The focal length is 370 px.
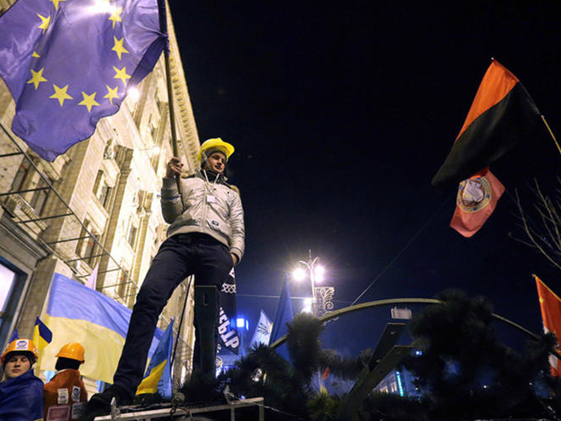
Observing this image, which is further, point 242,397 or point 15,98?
point 15,98

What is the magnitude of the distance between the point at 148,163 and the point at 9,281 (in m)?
13.3

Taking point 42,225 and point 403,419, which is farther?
point 42,225

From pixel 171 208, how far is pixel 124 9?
2995mm

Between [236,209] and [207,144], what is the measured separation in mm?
880

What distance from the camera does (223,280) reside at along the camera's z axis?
11.3 feet

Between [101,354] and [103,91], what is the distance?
20.9ft

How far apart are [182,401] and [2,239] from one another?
11.5 metres

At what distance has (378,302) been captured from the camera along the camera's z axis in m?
2.81

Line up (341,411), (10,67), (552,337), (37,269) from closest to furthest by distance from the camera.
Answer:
(341,411) < (552,337) < (10,67) < (37,269)

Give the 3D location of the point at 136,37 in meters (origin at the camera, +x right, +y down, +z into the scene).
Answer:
(-1.86, -2.22, 4.57)

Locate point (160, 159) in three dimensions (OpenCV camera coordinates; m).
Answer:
(-9.01, -3.79, 26.91)

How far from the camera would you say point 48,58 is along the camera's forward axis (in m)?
4.41

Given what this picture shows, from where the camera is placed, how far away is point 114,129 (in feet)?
60.4

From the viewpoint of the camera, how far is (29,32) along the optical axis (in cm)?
441

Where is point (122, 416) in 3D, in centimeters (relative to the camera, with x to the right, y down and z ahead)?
(-74, 95, 170)

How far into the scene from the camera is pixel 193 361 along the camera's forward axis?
2.96m

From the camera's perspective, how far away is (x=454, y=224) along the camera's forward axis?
11.8 metres

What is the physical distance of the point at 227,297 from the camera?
5.67 m

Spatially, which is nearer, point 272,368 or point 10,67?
point 272,368

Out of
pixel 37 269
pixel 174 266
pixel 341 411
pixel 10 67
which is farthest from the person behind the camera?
pixel 37 269

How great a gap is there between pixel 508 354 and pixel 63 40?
547 cm

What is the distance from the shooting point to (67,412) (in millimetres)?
3263
